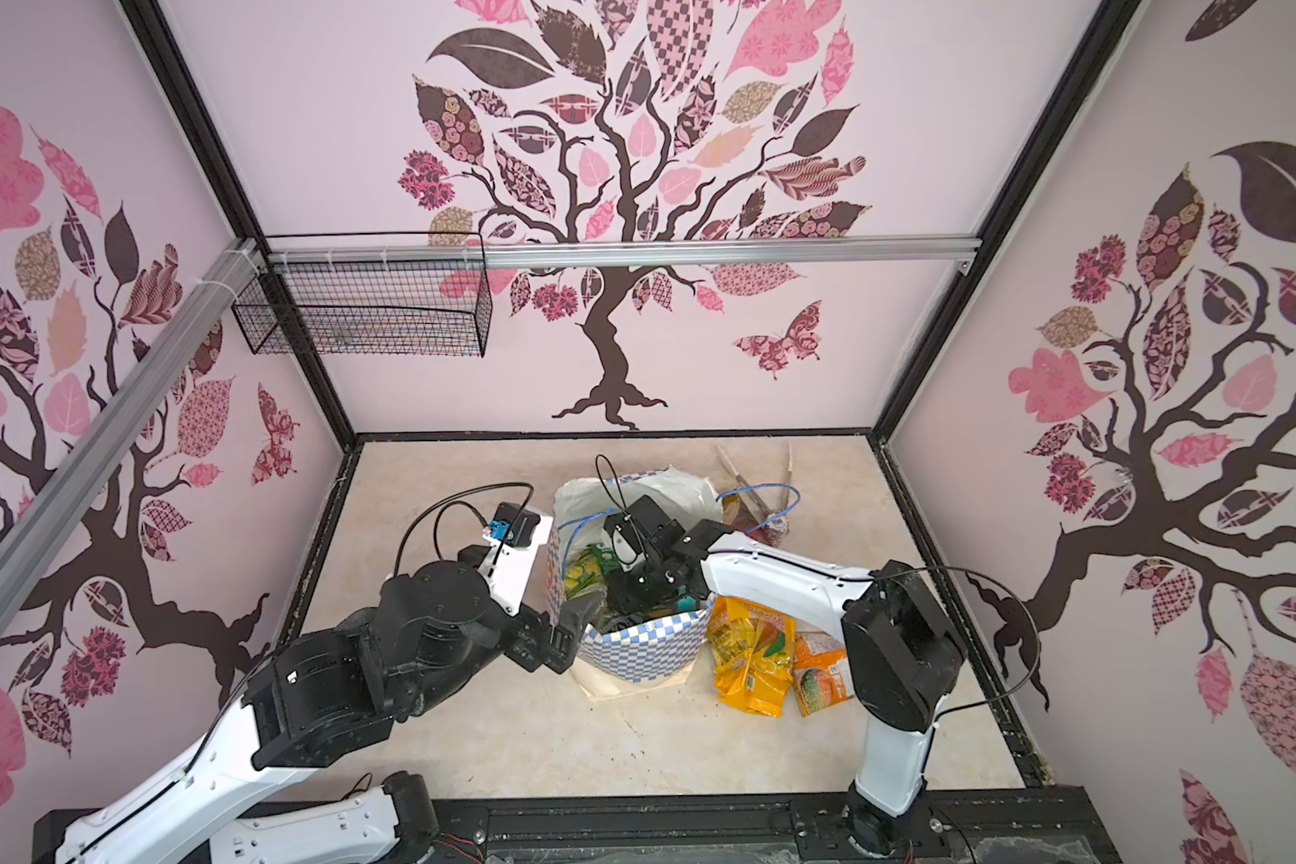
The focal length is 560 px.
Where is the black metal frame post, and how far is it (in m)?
(200, 120), 0.768 m
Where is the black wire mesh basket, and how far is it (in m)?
(379, 289), 0.957 m
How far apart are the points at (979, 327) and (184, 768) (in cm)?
122.7
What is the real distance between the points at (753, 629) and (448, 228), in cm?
79.9
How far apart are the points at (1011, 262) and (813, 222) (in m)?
0.323
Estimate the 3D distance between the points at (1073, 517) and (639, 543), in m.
0.612
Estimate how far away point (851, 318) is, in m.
1.085
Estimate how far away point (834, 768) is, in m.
0.814
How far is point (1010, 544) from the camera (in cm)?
82.3
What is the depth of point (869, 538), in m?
1.060
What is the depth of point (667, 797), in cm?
79.3
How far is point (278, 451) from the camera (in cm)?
102.5
